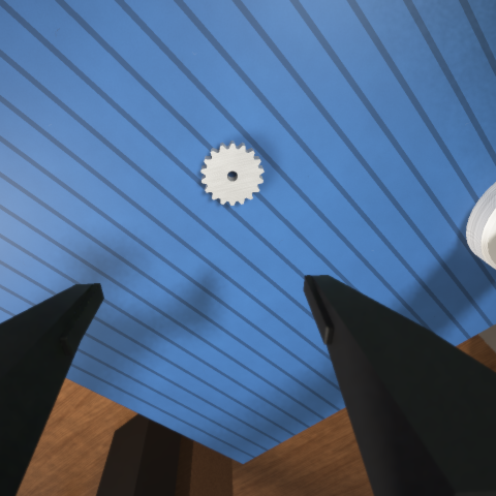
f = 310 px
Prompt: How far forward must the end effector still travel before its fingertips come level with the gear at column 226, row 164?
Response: 0.114m

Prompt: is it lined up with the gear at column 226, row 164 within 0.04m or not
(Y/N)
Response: Y

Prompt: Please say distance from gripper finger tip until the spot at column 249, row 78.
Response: 0.143m

